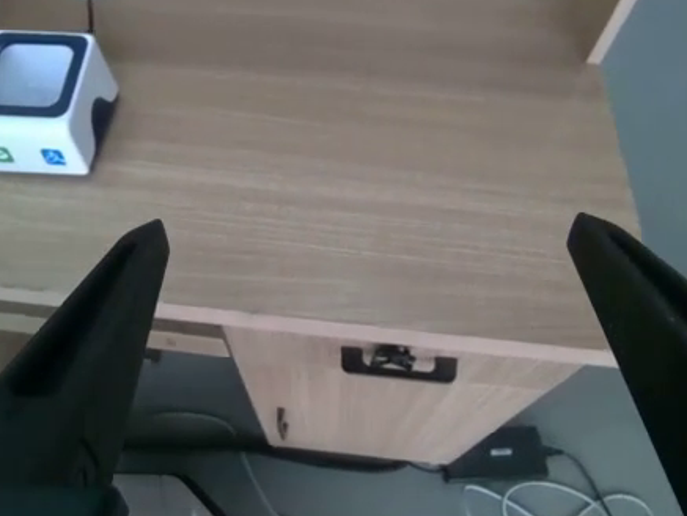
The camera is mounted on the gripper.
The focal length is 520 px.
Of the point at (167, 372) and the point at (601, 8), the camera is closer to the point at (601, 8).
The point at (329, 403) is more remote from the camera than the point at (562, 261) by 200 millimeters.
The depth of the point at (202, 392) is 1059 millimeters.
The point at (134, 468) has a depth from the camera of 982 millimeters.
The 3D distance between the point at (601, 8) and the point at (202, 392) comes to 935 millimeters.
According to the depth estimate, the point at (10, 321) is 499 millimeters from the camera.
